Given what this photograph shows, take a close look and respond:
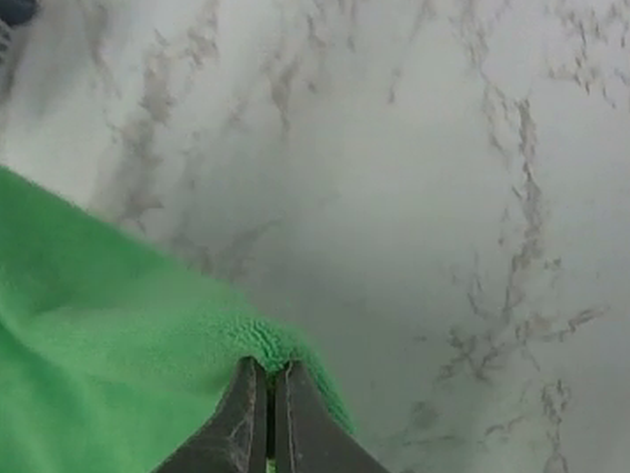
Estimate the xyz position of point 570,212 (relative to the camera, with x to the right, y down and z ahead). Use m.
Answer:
(0.120, -0.011, 0.330)

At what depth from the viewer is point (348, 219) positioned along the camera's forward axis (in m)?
0.38

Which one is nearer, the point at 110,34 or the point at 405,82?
the point at 405,82

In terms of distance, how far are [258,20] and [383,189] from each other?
0.15 meters

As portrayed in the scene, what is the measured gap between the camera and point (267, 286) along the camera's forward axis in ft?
1.29

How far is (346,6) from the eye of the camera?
0.42 m

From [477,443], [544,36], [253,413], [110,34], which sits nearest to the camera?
[253,413]

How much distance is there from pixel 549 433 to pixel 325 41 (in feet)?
0.83

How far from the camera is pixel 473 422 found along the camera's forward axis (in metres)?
0.32

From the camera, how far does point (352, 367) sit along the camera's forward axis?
0.36 meters

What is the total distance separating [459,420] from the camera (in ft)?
1.07

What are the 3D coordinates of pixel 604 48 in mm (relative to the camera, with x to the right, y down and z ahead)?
(139, -90, 343)

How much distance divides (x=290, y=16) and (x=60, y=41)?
0.21 metres

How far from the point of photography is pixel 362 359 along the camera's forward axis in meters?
0.36

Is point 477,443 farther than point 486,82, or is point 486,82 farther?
point 486,82

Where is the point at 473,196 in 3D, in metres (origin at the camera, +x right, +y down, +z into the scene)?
(0.080, -0.019, 0.353)

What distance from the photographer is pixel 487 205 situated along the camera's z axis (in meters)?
0.35

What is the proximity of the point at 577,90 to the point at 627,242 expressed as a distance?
8.0 cm

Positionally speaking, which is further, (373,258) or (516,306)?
(373,258)

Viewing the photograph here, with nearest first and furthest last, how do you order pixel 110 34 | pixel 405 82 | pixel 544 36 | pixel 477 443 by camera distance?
pixel 477 443, pixel 544 36, pixel 405 82, pixel 110 34

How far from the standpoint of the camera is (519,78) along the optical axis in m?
0.36

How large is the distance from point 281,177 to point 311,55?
77mm

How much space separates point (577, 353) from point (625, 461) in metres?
0.05
